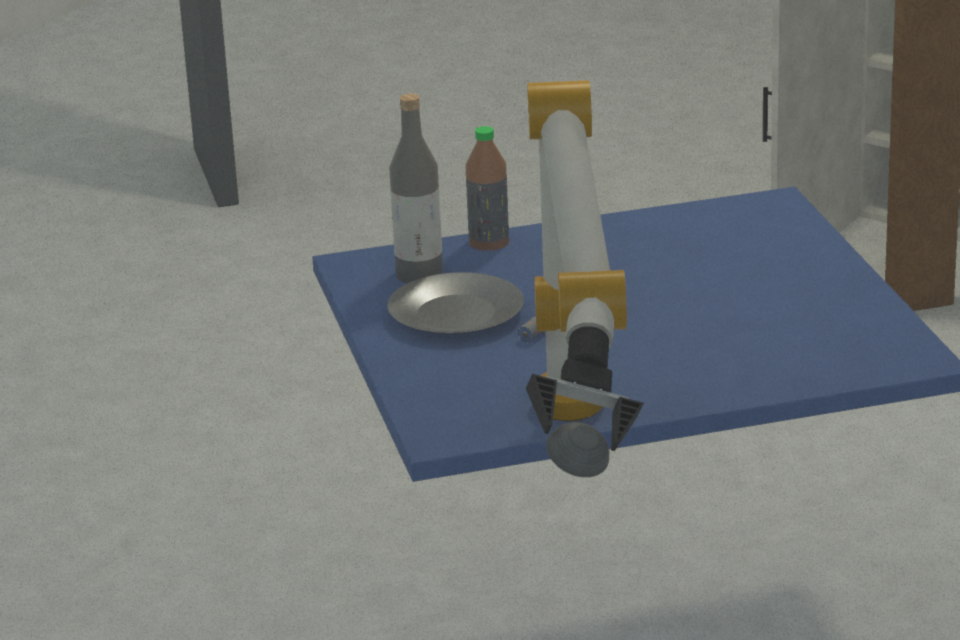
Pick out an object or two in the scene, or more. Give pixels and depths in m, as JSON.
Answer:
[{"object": "bowl", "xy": [578, 449], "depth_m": 3.027}]

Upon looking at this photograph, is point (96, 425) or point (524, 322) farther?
point (96, 425)

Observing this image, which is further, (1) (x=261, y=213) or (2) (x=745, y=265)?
(1) (x=261, y=213)

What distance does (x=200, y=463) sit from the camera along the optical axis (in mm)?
4713

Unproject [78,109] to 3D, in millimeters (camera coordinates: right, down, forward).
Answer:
(-1021, -535, 6364)

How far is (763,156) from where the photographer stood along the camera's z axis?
19.410 ft

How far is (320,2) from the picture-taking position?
7.021m

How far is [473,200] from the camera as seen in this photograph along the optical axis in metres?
4.011

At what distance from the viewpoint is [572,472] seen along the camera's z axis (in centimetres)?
303.0

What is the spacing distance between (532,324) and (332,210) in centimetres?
205.1

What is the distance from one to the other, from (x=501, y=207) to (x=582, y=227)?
76.4 centimetres

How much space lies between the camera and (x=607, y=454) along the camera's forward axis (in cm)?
305.1

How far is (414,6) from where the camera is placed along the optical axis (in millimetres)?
6960

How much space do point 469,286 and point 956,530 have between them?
42.16 inches

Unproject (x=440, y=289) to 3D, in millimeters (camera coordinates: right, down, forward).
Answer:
(-62, -48, 3900)

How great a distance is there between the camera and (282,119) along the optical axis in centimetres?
624.7

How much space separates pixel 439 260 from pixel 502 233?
14.4 cm

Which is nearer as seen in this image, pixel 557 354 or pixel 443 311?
pixel 557 354
